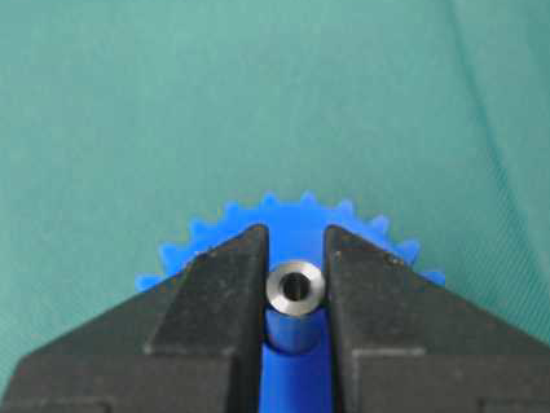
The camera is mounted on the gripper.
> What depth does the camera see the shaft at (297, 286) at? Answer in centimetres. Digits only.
15.3
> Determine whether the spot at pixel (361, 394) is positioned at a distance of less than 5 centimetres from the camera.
no
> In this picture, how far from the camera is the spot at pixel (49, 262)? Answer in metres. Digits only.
0.234
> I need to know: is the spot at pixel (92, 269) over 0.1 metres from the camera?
yes
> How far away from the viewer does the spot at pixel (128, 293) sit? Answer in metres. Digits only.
0.229
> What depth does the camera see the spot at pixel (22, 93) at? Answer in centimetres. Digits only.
26.1
